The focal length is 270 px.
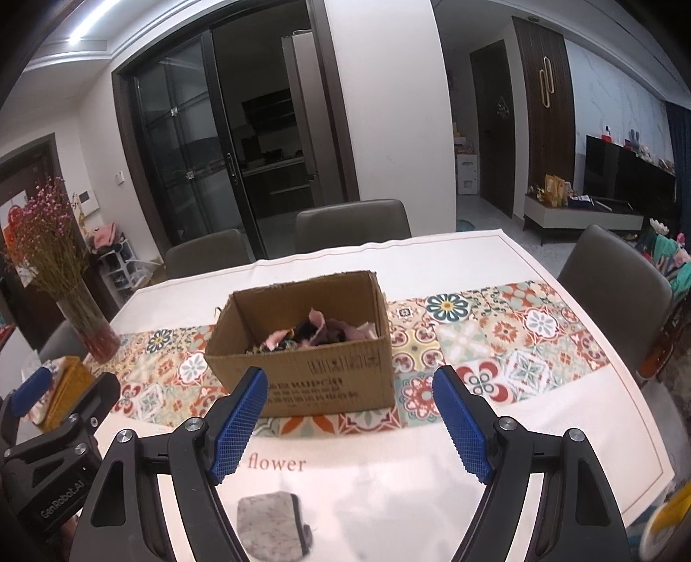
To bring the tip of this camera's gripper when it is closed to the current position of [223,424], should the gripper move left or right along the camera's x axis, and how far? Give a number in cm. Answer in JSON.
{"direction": "left", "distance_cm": 4.4}

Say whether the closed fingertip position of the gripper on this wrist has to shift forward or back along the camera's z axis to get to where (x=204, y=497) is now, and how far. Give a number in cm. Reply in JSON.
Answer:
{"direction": "back", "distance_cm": 8.3}

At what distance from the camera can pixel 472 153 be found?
3.039m

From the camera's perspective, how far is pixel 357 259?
0.756 metres

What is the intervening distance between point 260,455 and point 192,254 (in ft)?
2.644

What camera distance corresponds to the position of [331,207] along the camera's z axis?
0.846 meters

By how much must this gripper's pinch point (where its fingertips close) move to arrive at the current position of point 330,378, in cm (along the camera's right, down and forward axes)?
(-2.4, 6.2, 18.7)

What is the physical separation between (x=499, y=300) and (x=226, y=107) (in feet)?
5.936

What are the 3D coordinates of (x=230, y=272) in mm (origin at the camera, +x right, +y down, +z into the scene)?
(-403, -86, 837)

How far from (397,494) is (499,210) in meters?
3.447

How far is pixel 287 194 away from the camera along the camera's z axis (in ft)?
11.123

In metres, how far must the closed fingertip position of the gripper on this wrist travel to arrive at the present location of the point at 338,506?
0.264

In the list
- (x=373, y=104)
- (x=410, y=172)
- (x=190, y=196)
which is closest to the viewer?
(x=373, y=104)

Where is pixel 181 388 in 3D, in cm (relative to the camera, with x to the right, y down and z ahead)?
(-35.0, 18.8, 45.3)

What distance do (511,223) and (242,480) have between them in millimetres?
3150

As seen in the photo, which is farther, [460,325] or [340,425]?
[460,325]

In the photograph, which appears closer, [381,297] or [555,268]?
[381,297]

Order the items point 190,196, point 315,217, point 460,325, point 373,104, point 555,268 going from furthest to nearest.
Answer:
point 555,268 → point 190,196 → point 373,104 → point 315,217 → point 460,325

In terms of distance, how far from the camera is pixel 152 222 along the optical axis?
1.569 metres

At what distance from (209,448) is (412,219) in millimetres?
1682

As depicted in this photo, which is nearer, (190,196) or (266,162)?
(190,196)

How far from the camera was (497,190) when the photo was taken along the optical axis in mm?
2804

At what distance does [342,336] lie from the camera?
426mm

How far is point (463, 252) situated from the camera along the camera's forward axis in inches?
27.62

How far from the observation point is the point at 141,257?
170.3 cm

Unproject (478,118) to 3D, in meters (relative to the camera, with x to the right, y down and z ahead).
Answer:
(1.756, -2.451, 2.711)

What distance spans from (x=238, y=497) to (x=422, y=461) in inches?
10.38
